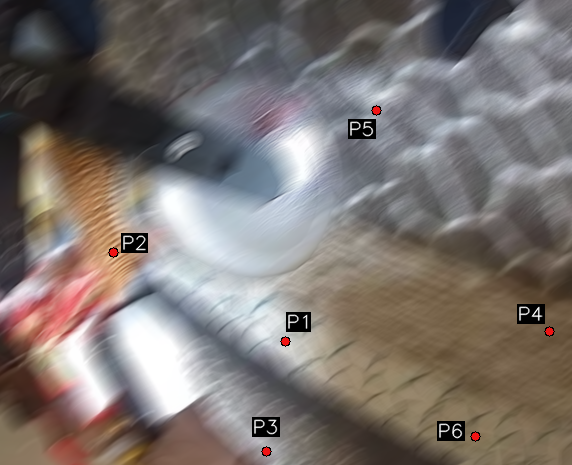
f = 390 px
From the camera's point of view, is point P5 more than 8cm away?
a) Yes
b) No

a

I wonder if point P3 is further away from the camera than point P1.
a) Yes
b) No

a

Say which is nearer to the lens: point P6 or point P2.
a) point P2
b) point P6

b

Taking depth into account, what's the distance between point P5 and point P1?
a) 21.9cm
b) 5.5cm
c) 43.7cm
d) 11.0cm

a

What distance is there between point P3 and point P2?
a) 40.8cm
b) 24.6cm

a

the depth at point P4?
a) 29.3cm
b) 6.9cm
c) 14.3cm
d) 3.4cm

c

